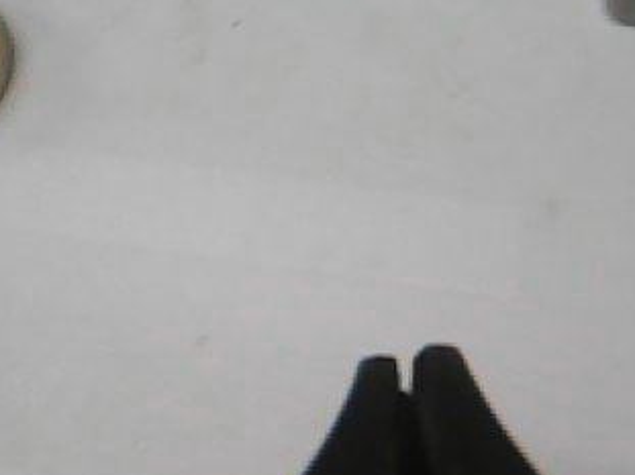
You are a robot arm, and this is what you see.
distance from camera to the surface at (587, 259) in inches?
~12.2 inches.
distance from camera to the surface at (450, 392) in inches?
~4.0 inches.
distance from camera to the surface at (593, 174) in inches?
~12.5 inches.
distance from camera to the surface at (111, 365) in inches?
~12.6 inches.
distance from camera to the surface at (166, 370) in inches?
~12.5 inches.
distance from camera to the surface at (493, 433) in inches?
~3.7 inches.
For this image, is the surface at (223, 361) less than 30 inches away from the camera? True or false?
True.
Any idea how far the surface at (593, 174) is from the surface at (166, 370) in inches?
~5.8 inches.
